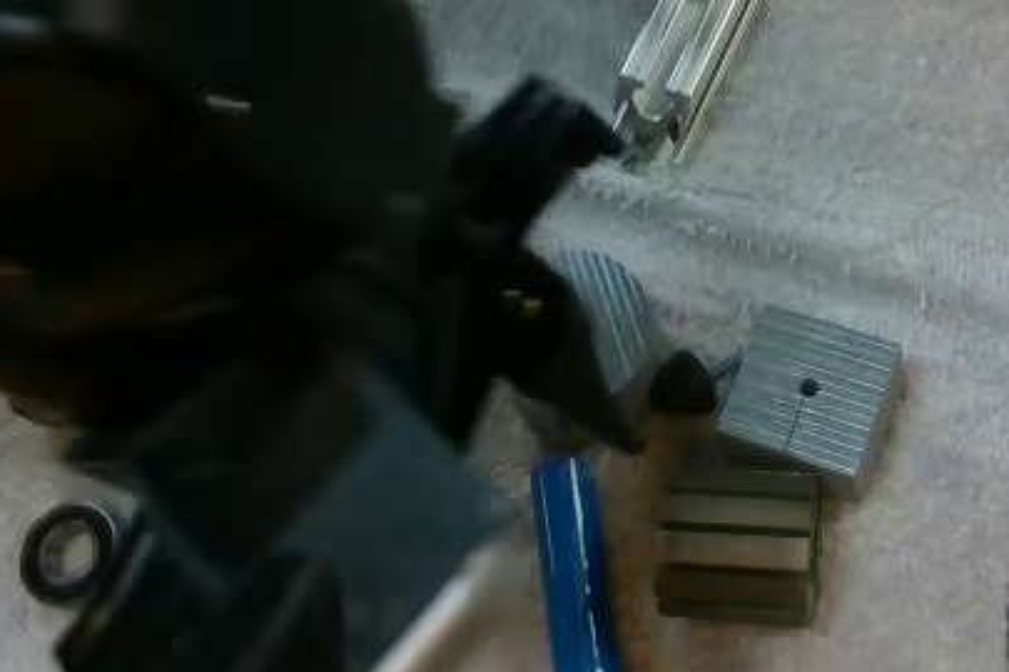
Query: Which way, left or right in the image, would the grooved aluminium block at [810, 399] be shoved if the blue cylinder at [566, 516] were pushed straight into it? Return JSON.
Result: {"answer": "right"}
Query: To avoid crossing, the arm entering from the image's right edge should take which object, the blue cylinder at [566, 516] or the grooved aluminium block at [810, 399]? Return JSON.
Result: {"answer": "the grooved aluminium block"}
